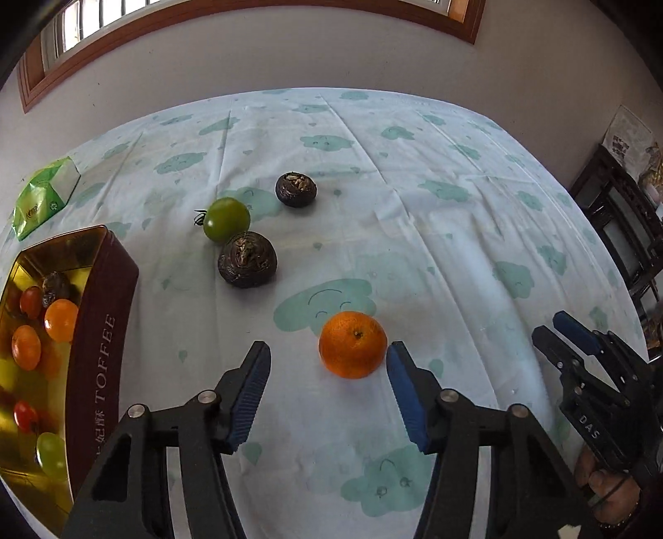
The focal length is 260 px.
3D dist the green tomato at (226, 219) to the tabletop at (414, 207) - 17.1 cm
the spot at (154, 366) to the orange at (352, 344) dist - 13.0 cm
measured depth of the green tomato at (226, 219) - 16.8 cm
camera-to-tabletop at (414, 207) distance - 23.2 cm
